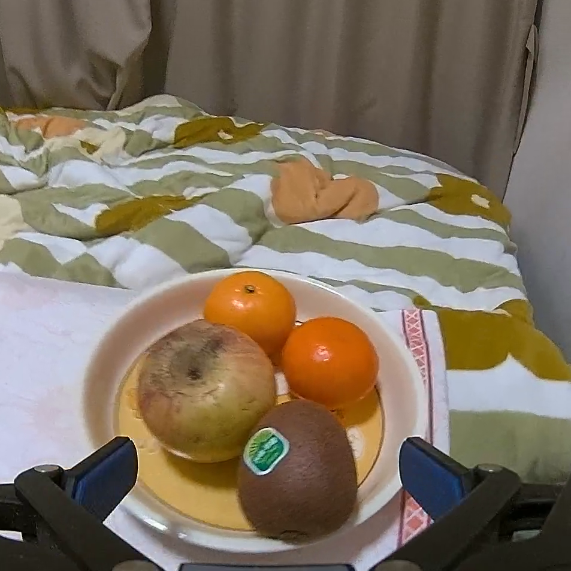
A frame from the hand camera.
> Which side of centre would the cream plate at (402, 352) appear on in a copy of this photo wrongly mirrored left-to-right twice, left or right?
right
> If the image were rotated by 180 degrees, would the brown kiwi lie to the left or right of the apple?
left
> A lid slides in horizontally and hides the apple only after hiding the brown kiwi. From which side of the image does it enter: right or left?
right
